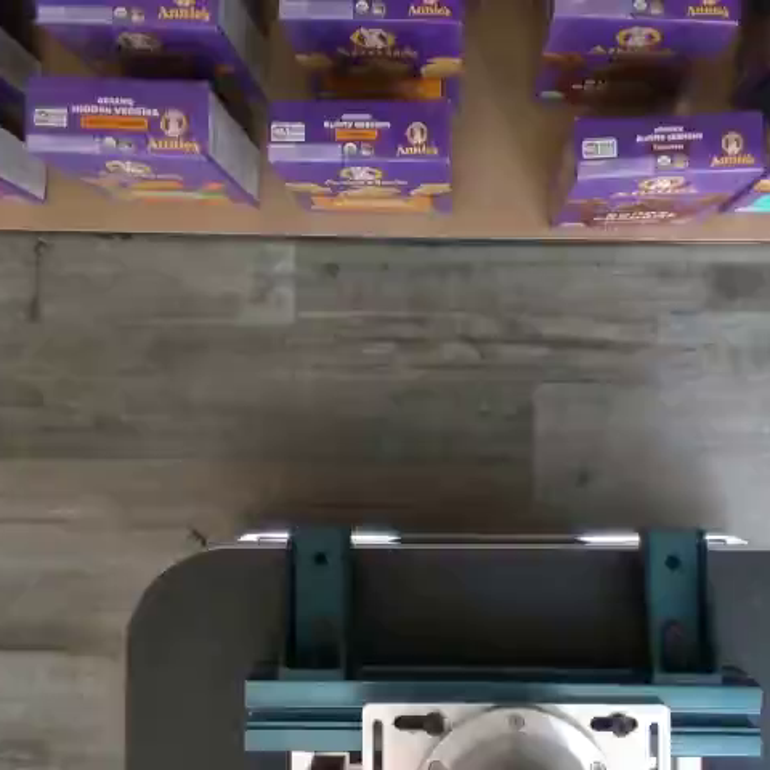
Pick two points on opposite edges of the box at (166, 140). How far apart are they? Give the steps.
Physical size ≈ 19.7 cm
Edge pixels: (27, 134), (253, 144)
Size in the image = √((253 − 27)² + (144 − 134)²) = 226 px
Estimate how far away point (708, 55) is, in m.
0.771
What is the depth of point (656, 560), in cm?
63.8
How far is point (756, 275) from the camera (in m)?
0.969
